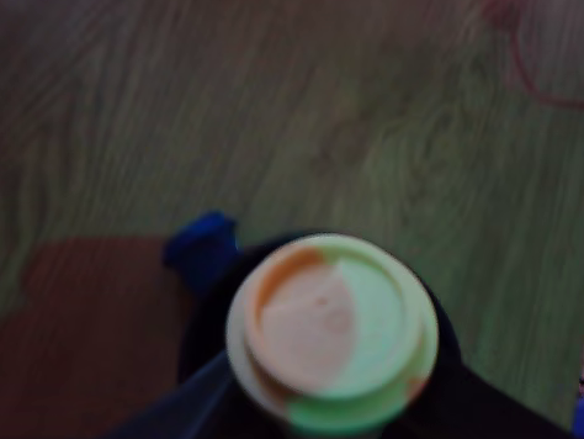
> Which one is closer up, the point at (409, 334) or the blue capsule at (201, 243)? Reply in plain English.
It looks like the point at (409, 334) is nearer.
> does the point at (302, 379) exceed 18 cm in distance from the camera
no
> Has the point at (56, 143) got more than 10 cm of space between it and the camera?
yes
> Work out how far the point at (250, 79) is from the camera's viewpoint. Reply in plain English.
Close to 30.4 cm.
